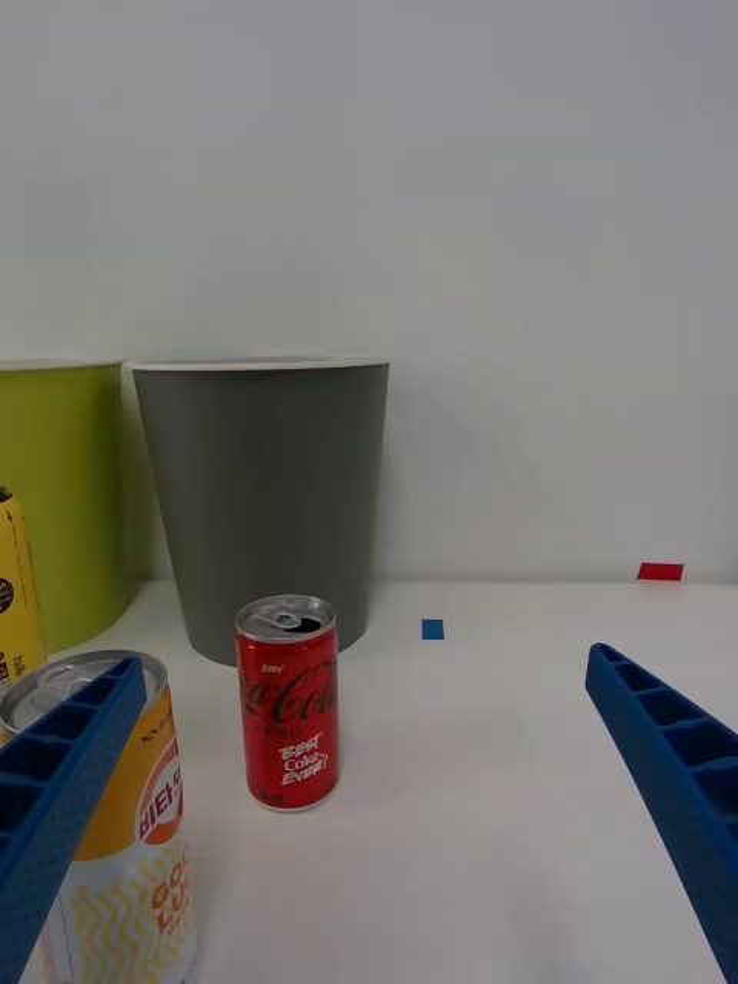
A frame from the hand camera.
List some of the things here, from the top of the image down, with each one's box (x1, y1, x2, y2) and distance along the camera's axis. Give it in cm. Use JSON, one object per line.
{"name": "gray bin", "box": [131, 357, 389, 664], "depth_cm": 41.4}
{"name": "green bin", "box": [0, 361, 129, 652], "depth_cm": 44.5}
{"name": "red soda can", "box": [237, 595, 338, 810], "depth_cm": 29.7}
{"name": "yellow can", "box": [0, 650, 197, 984], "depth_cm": 19.8}

